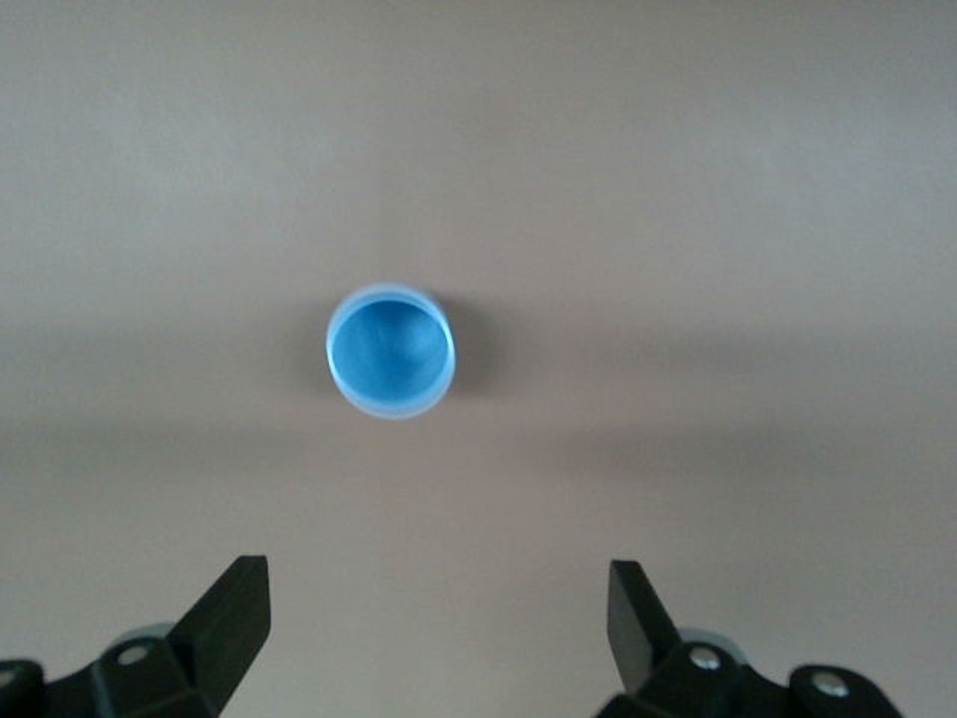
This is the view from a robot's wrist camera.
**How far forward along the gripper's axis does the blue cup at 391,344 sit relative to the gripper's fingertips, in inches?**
12.1 inches

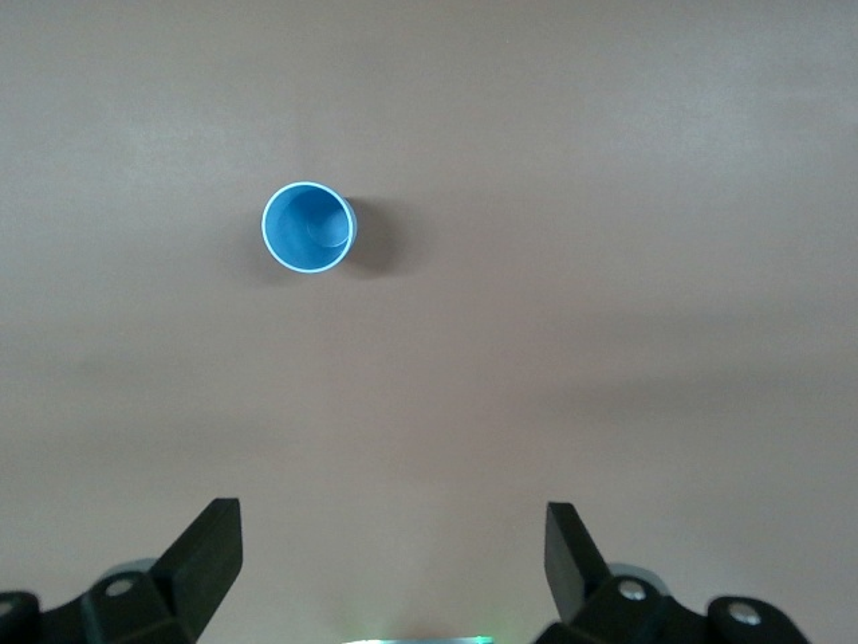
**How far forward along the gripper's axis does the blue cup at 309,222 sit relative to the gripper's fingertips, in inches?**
16.0 inches

